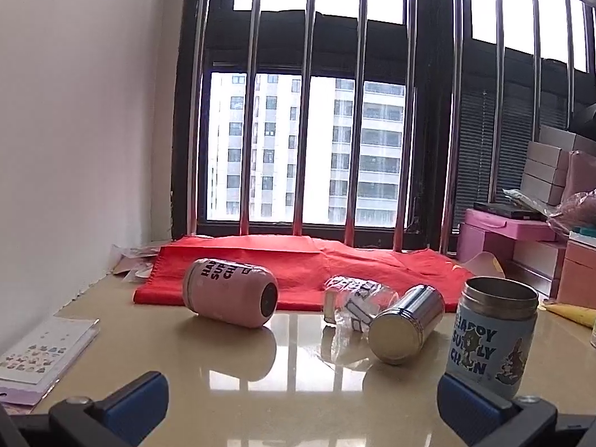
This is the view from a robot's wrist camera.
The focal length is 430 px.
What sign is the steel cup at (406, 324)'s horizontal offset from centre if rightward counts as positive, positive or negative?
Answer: Positive.
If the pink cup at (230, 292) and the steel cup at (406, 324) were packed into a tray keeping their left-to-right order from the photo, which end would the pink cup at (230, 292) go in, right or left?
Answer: Left.
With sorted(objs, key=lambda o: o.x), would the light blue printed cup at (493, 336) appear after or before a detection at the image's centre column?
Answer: After.
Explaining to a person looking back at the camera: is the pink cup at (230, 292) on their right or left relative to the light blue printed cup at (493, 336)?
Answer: Right.
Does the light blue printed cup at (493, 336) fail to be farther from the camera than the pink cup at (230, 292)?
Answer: Yes.
